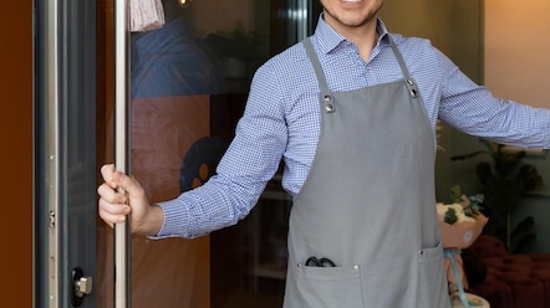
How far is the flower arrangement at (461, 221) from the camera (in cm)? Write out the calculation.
Edge pixels: (457, 186), (457, 250)
Actual size ≈ 24.1 cm
Size in pixels = 250 - 186 = 64 px
Focal length ≈ 810 px
Depth = focal length * actual size / size in pixels = 810 * 24.1 / 64 = 305.0 cm
